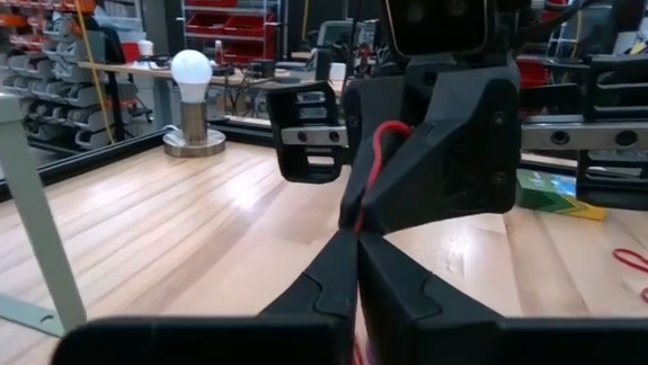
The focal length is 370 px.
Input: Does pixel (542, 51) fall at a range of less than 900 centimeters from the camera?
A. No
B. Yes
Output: B.
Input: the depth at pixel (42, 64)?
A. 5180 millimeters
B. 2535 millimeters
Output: B.
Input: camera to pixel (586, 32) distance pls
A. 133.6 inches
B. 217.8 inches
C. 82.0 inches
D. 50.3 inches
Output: A.
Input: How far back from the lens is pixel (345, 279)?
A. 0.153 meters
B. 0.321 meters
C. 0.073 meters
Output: C.
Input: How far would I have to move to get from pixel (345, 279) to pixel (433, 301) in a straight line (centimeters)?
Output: 1.8 centimeters
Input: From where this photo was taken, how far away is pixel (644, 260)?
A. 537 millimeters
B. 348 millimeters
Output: B.
